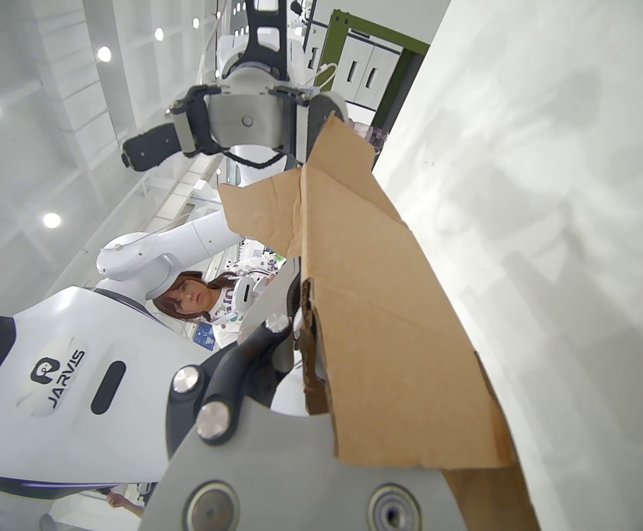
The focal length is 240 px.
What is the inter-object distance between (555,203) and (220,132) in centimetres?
26.7

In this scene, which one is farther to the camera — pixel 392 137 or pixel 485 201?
pixel 392 137

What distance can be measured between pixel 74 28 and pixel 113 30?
58.7cm

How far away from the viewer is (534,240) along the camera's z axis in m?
0.18

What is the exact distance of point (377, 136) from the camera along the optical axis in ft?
3.01

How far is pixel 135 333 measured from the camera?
0.37 m

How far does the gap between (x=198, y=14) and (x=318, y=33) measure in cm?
648.9

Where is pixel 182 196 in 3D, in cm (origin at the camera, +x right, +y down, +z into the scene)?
(-312.1, -137.9, 567.6)

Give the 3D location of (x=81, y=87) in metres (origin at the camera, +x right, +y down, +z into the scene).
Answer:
(-3.692, -2.663, 3.465)

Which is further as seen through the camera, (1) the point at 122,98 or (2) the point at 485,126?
(1) the point at 122,98

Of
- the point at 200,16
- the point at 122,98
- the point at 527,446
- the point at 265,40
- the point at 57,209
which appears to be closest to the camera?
the point at 527,446

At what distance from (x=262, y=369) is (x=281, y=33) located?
25.9 cm

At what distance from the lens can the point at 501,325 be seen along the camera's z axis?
19.8 cm

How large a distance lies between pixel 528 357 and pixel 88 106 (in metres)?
5.80

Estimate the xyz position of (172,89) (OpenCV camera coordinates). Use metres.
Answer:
(-3.137, -3.685, 5.149)

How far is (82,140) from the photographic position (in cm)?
369.7

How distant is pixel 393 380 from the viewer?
0.07 meters

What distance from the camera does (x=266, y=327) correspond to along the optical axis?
8.0cm

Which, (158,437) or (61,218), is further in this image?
(61,218)

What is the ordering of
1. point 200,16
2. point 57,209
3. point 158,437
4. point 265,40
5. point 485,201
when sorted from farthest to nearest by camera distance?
point 200,16, point 57,209, point 158,437, point 485,201, point 265,40

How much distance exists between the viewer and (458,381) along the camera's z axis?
75 mm

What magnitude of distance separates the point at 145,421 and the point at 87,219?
5.38m

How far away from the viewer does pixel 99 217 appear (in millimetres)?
4262
